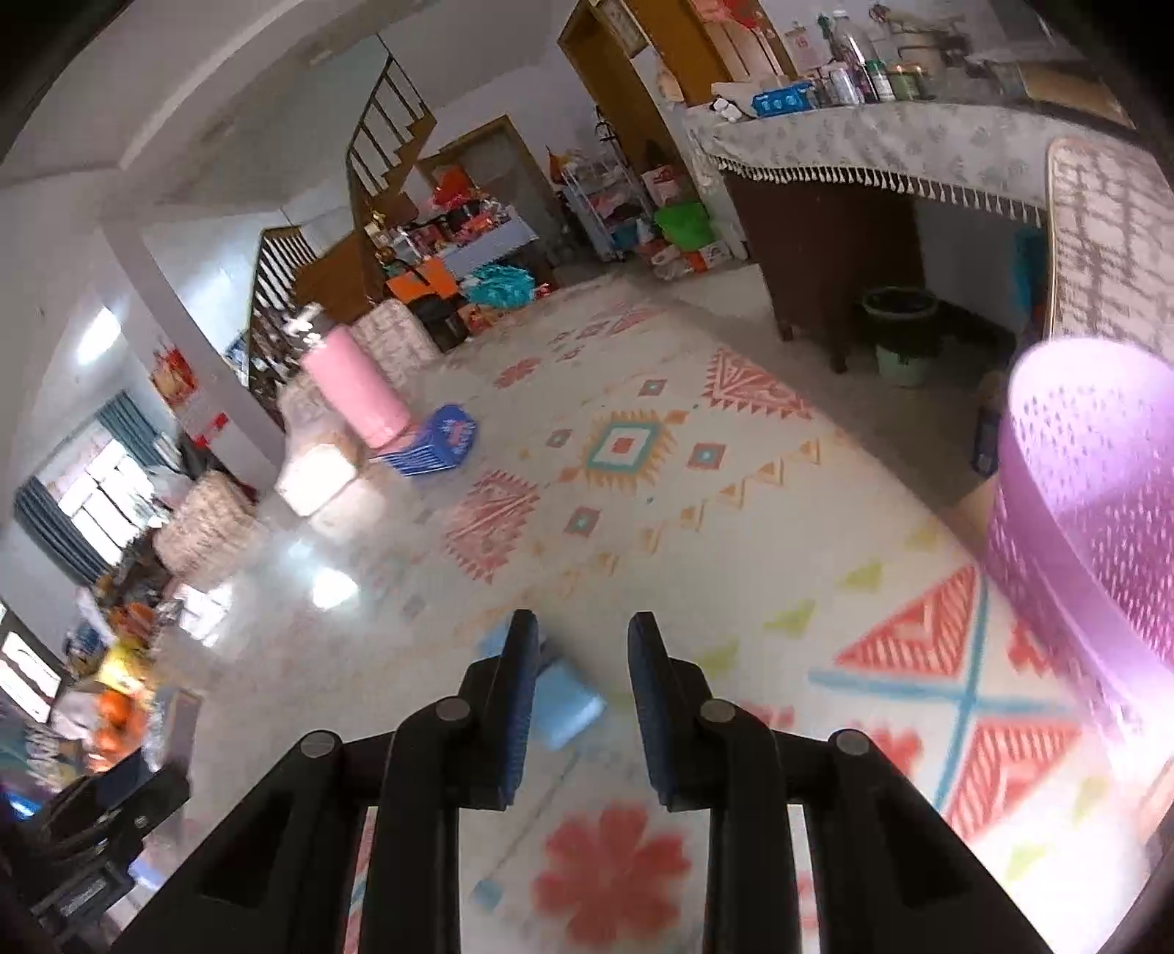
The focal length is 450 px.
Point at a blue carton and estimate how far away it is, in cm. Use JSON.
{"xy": [442, 445], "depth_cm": 33.7}
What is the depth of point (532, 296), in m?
2.419
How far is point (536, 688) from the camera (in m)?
0.154
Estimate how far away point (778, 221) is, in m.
1.124
